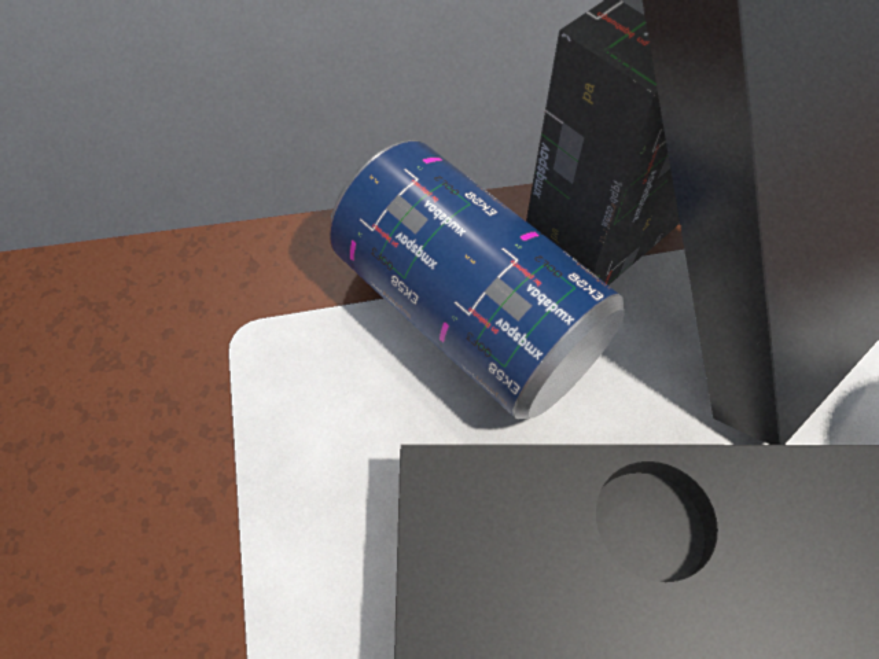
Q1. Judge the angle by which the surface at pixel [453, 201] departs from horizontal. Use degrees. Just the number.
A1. 9

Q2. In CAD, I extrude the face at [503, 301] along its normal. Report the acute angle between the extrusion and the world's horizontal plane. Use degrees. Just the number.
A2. 65

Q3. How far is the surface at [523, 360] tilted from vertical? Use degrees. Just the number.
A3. 43

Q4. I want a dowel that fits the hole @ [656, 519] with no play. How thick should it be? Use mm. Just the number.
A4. 45

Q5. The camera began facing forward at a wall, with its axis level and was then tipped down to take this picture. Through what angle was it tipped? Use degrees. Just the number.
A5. 61

